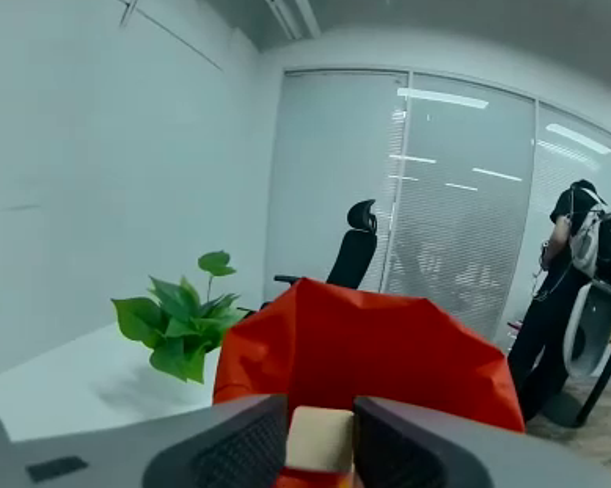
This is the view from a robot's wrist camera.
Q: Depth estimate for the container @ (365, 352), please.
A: I'd estimate 16.6 cm.
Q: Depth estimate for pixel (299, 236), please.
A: I'd estimate 208.2 cm.
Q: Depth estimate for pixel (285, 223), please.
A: I'd estimate 211.0 cm.
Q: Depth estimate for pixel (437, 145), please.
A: I'd estimate 166.0 cm.
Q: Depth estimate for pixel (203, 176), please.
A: I'd estimate 166.3 cm.
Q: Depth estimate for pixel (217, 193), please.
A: I'd estimate 183.3 cm.
